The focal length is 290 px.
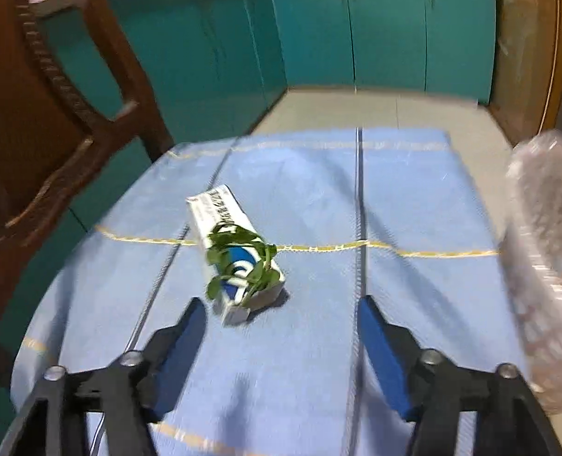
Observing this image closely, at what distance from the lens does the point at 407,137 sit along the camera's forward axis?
31.6cm

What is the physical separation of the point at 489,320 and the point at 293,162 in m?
0.25

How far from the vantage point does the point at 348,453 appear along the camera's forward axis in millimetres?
116

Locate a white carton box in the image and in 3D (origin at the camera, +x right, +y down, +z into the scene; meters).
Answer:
(222, 217), at (-0.049, -0.009, 0.237)

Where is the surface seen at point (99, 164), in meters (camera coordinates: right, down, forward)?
(-0.207, -0.073, 0.274)

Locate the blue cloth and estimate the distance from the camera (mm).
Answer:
(310, 368), 158 mm

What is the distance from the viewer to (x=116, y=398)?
5.4 cm

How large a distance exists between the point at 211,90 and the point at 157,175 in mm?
758

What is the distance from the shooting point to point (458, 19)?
3.252 feet

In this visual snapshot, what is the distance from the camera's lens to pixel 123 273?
243 millimetres

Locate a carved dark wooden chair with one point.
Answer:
(23,122)

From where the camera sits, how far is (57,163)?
0.737 ft

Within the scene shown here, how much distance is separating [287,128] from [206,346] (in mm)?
1264

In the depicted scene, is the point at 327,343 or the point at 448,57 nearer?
the point at 327,343

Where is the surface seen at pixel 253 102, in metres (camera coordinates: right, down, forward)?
(-0.134, -0.603, 1.279)

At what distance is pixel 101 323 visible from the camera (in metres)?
0.20

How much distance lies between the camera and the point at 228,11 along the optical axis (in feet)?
3.02

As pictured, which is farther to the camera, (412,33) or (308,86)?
(308,86)

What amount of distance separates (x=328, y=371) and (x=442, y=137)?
0.31 metres

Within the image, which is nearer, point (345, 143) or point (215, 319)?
point (215, 319)
